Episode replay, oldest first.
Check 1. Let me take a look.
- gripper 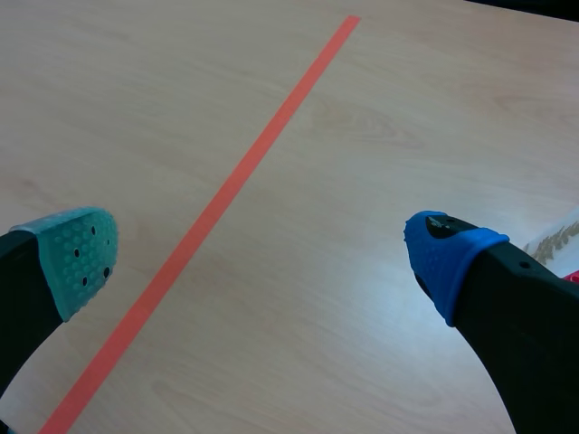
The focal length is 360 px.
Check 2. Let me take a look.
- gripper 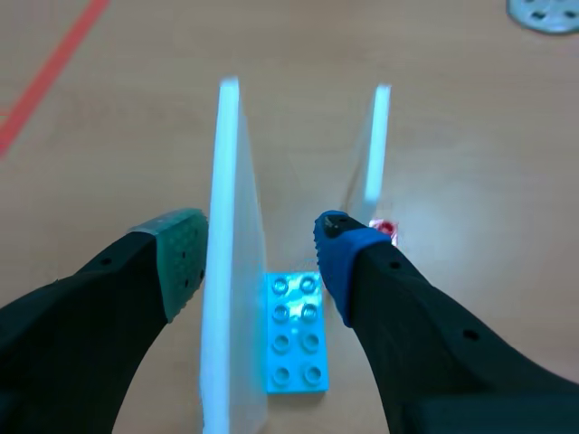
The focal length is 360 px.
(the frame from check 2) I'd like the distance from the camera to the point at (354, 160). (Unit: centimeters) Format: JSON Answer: {"result_cm": 29.0}
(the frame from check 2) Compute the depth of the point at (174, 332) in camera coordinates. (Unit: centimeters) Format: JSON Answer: {"result_cm": 22.4}
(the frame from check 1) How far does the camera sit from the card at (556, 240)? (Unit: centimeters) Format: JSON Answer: {"result_cm": 26.2}
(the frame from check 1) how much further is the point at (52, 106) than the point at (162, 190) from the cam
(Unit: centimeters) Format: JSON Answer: {"result_cm": 7.6}
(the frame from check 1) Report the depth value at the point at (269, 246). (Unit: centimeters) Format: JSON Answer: {"result_cm": 34.5}
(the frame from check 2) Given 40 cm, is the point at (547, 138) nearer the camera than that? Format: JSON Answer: {"result": true}
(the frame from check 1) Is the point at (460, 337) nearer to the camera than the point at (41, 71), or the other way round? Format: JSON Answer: {"result": "point at (460, 337)"}
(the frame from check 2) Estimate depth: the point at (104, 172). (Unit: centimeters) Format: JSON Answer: {"result_cm": 28.2}
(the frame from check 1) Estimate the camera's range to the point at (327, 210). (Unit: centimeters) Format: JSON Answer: {"result_cm": 36.2}
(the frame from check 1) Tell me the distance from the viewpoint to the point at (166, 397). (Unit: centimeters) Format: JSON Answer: {"result_cm": 28.4}
